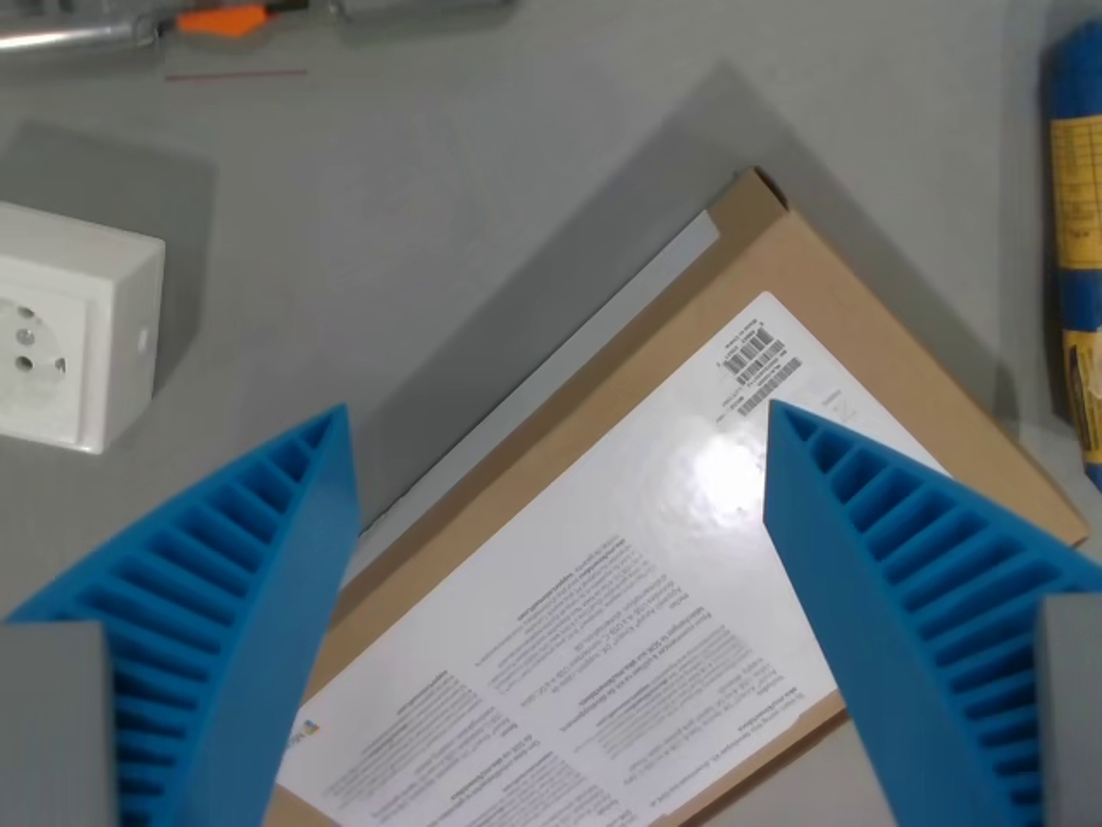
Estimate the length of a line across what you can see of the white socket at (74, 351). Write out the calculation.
True size ≈ 7.6 cm
Edge pixels: (69, 449), (83, 220)
Size in the image = sqrt((83 - 69)^2 + (449 - 220)^2) = 229 px
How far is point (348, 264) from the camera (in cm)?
35.8
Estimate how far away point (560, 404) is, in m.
0.330
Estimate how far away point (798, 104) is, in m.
0.338
